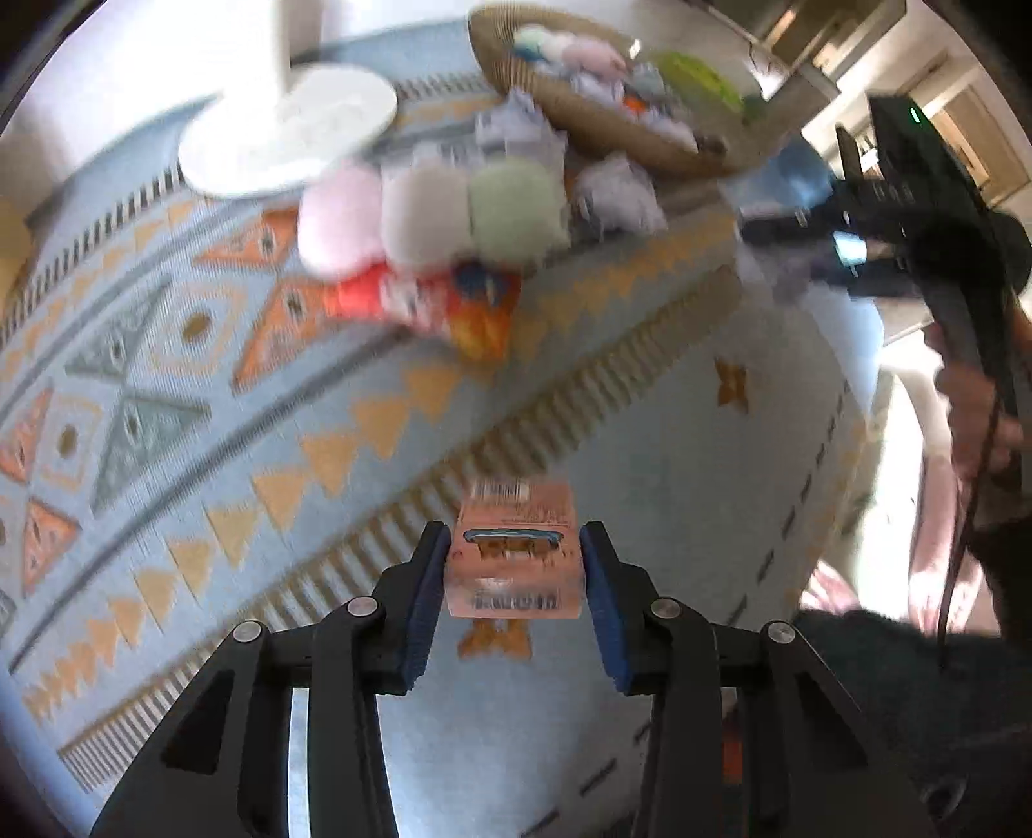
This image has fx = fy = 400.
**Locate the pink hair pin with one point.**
Not in view

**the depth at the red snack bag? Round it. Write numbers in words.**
Sixteen centimetres

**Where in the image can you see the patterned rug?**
[193, 412]

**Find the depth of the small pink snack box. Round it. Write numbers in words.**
Ten centimetres

